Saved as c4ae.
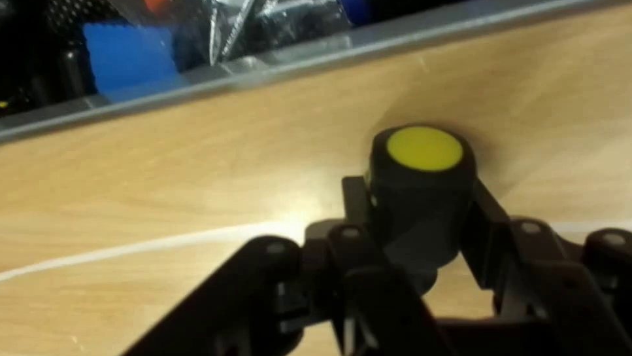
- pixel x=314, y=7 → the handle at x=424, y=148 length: 172 millimeters
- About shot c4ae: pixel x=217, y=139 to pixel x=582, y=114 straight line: 151 millimeters
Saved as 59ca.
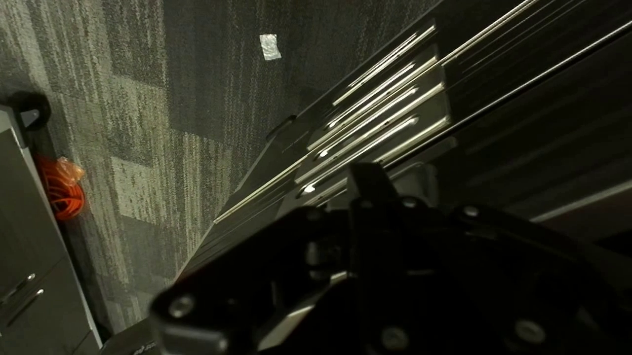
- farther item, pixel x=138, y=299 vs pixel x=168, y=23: pixel x=138, y=299
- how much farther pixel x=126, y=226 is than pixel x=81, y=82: 362 millimeters
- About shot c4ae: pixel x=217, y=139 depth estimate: 219 millimeters
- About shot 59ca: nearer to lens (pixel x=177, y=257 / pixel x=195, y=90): pixel x=195, y=90
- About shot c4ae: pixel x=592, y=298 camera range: 90 millimeters
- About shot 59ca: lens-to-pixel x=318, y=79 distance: 1068 millimeters
